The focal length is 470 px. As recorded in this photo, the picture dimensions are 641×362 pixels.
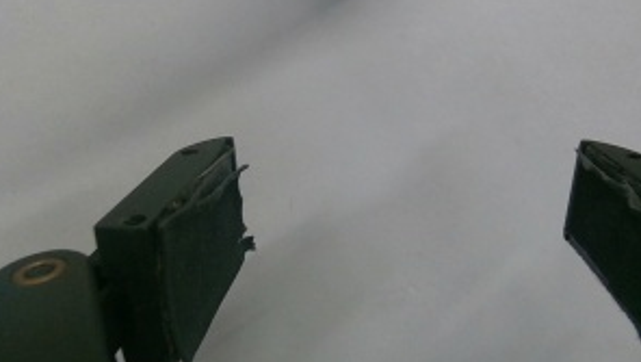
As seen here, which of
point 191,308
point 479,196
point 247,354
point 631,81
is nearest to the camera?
point 191,308

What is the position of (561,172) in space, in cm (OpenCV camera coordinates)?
(8.4, -0.3, 15.4)

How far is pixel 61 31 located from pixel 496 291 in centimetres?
15.9

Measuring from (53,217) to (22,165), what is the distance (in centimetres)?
1.9

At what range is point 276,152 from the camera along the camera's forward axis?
0.484ft

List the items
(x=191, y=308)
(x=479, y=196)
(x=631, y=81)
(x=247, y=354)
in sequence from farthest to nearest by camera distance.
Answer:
(x=631, y=81) > (x=479, y=196) > (x=247, y=354) > (x=191, y=308)

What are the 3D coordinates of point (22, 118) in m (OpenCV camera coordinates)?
(-0.085, -0.018, 0.145)

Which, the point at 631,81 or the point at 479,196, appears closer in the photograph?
the point at 479,196

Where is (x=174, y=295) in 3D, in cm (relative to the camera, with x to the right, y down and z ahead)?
(-2.2, 1.7, 7.4)

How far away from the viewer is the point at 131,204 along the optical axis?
0.077 m

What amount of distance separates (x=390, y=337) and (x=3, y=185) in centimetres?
11.2

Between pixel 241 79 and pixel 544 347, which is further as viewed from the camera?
pixel 241 79

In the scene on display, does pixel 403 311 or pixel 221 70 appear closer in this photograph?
pixel 403 311

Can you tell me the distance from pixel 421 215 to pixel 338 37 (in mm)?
73

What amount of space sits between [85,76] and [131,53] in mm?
16

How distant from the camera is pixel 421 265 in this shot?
13.5 cm

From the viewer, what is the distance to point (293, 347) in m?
0.122

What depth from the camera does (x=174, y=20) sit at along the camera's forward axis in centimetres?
16.7

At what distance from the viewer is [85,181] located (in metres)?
0.138

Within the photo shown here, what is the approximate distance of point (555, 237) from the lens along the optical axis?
0.143 meters

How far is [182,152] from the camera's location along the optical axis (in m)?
0.096

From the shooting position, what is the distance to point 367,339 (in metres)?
0.125

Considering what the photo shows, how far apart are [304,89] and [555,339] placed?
11.0 cm
